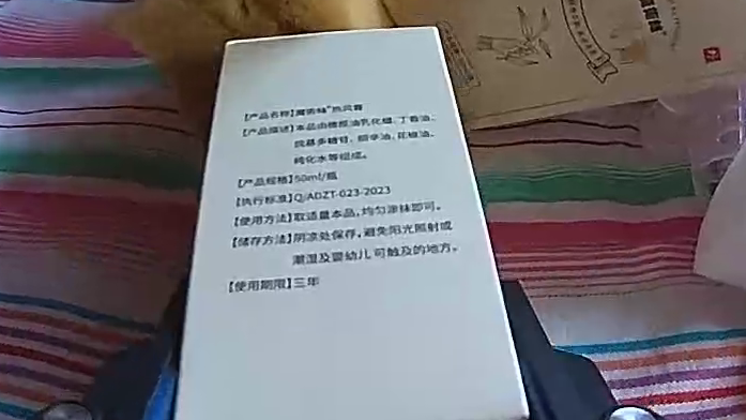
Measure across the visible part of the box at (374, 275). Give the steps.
Physical size ≈ 4.8 cm
Endpoints: (188, 291), (494, 266)
Size in pixels = √((494 − 188)² + (291 − 266)²) = 307 px
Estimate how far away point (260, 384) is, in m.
0.09
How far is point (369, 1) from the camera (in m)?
0.17
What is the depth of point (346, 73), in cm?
13.4
